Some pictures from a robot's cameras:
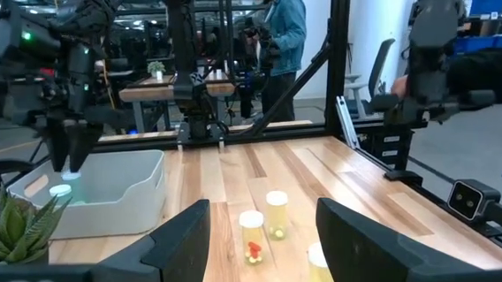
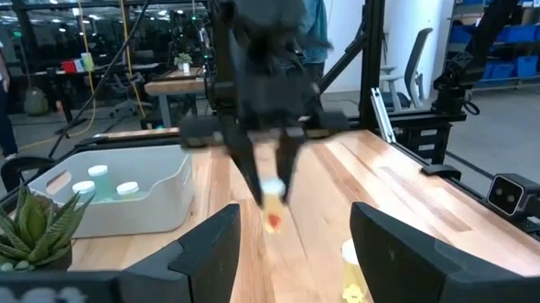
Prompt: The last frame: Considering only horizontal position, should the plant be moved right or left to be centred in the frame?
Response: right

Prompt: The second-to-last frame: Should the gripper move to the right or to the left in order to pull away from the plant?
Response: right

